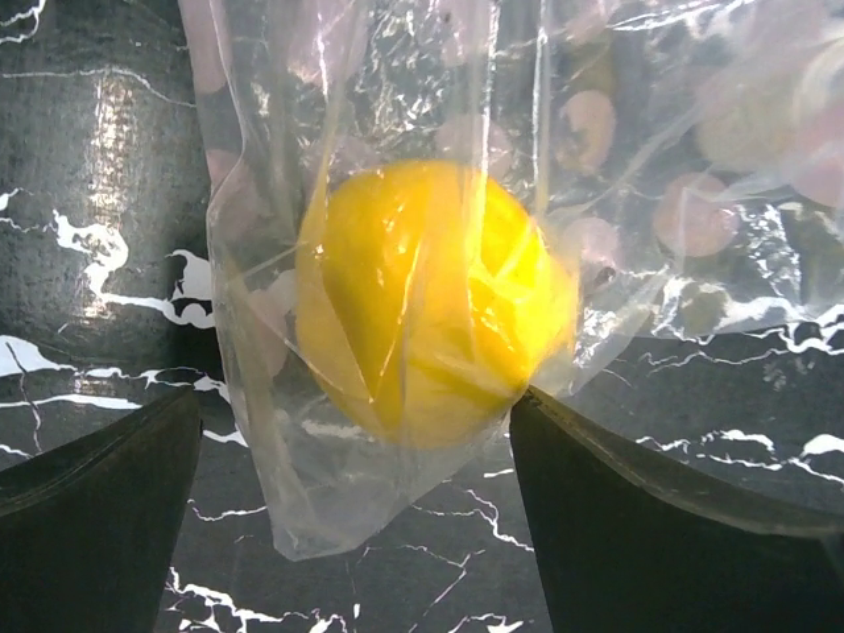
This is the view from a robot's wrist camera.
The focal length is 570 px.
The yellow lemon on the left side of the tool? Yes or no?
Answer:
no
